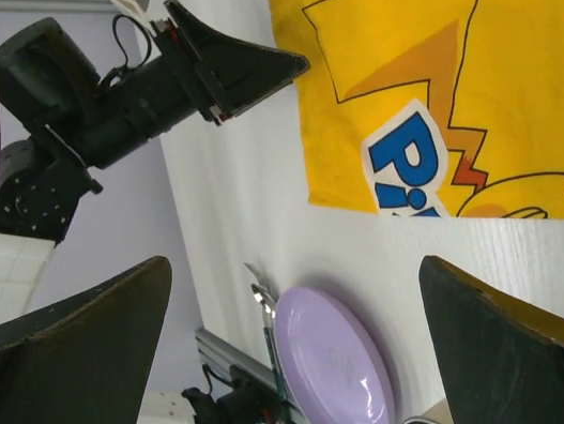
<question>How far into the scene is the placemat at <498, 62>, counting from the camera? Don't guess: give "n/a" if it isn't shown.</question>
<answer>0.241 m or so.</answer>
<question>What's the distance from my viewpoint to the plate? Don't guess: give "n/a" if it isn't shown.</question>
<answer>Roughly 0.488 m.</answer>
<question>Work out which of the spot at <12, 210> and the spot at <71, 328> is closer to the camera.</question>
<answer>Pretty sure it's the spot at <71, 328>.</answer>
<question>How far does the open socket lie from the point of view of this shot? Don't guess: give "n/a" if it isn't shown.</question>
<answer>n/a</answer>
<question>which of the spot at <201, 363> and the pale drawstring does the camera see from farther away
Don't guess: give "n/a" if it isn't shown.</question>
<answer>n/a</answer>
